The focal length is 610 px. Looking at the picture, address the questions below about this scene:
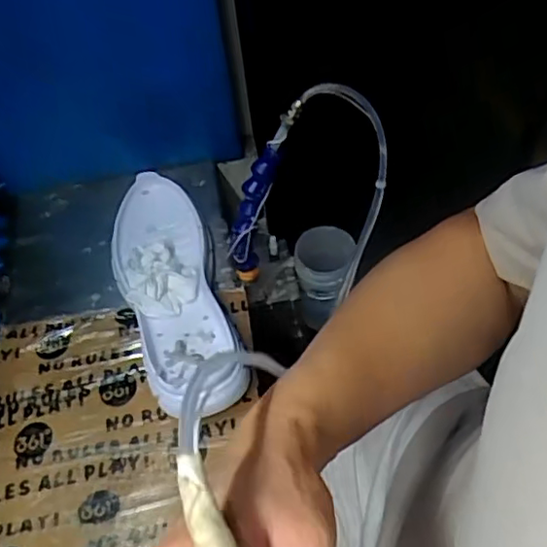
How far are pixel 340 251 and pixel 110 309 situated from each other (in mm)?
286

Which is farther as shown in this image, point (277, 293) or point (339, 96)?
point (277, 293)

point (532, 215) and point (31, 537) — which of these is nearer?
point (532, 215)

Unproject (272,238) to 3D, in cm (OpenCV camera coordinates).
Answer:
(-0.1, -4.0, 70.6)

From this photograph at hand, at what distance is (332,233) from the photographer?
0.73m

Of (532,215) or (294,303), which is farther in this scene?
(294,303)

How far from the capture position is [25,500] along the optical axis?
51.6cm

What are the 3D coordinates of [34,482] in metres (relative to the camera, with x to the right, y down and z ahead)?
(-0.203, 0.178, 0.526)

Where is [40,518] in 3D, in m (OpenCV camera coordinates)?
(-0.191, 0.201, 0.507)

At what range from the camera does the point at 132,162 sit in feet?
2.35

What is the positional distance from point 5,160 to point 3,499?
384mm

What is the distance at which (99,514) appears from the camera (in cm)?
50.4

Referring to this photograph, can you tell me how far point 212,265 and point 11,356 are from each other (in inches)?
8.46

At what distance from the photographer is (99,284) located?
2.156 ft

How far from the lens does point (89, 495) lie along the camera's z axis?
1.690 feet

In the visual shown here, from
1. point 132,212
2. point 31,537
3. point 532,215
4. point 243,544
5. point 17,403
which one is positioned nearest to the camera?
point 243,544

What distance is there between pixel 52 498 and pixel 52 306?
20.4cm

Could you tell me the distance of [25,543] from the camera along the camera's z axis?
494mm

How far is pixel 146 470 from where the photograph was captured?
526 mm

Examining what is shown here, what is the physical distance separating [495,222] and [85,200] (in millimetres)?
499

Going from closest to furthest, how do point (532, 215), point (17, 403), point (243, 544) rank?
point (243, 544) < point (532, 215) < point (17, 403)

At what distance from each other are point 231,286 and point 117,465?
0.675 feet

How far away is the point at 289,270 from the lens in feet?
2.33
